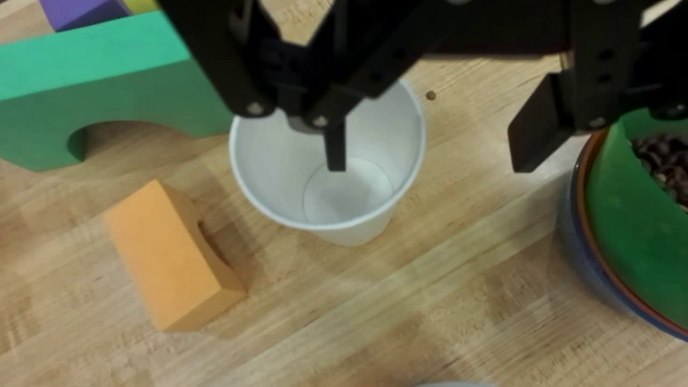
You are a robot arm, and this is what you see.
**Question:** Let me know the depth of the point at (115,195).
**Answer:** 30.7 cm

